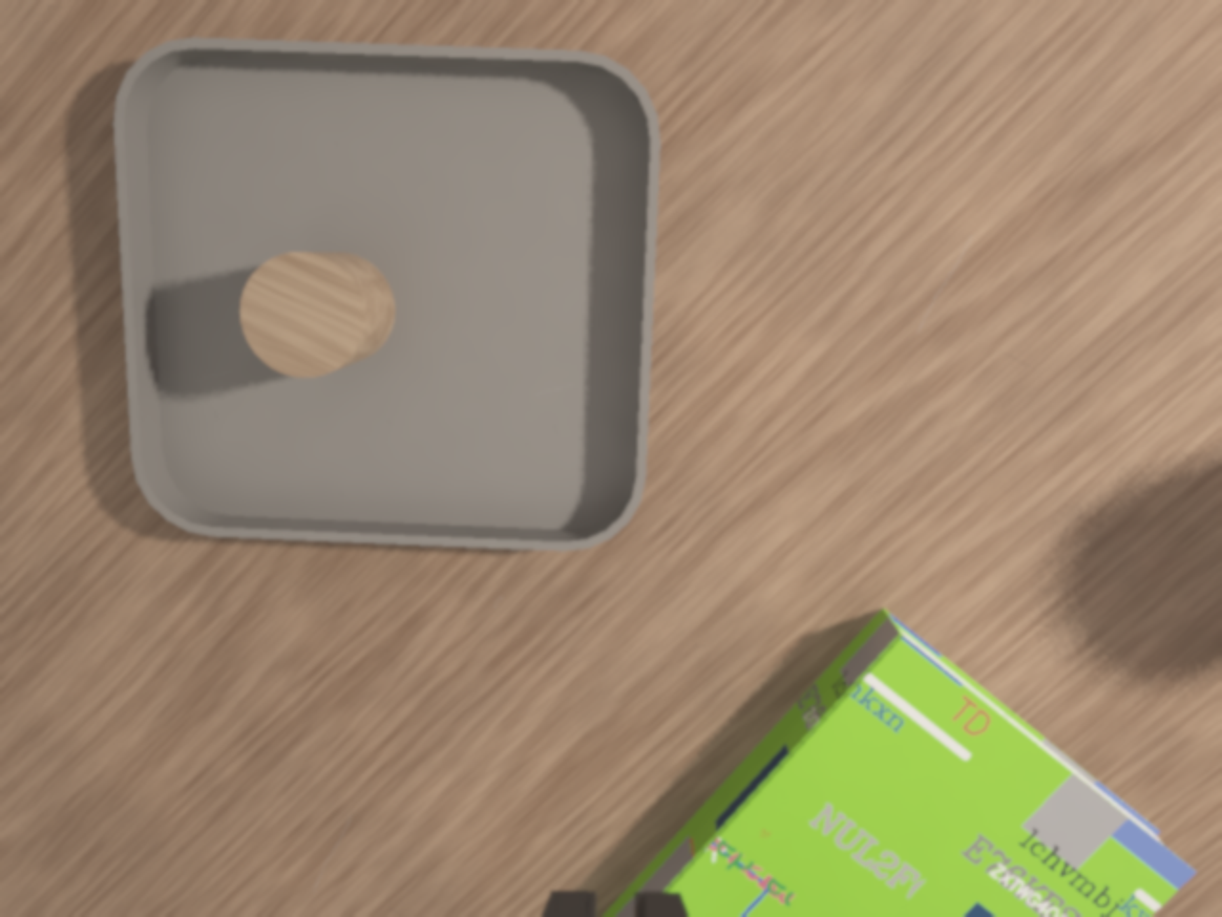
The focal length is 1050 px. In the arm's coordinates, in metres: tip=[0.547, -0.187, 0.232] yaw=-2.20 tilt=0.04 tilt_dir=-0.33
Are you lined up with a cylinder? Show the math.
Cylinder: at (316, 312)
Going straight down, the gripper lands at: (630, 476)
Gap right in the picture ~ -0.094 m
Gap up in the picture ~ 0.058 m
Picture right, in the arm's axes = (cos(yaw), sin(yaw)) = (cos(-2.20), sin(-2.20)) = (-0.589, -0.808)
Picture up, in the arm's axes = (-sin(yaw), cos(yaw)) = (0.808, -0.589)
Move = gap right * picture right + gap up * picture up = -0.094 * (-0.589, -0.808) + 0.058 * (0.808, -0.589) = (0.102, 0.042) m
New position = tip + move = (0.547, -0.187) + (0.102, 0.042) = (0.649, -0.145) m
Distance to move = sqrt(0.102**2 + 0.042**2) = 0.110 m
Lined up (within 0.02 m)? 0.110 >= 0.02, so no
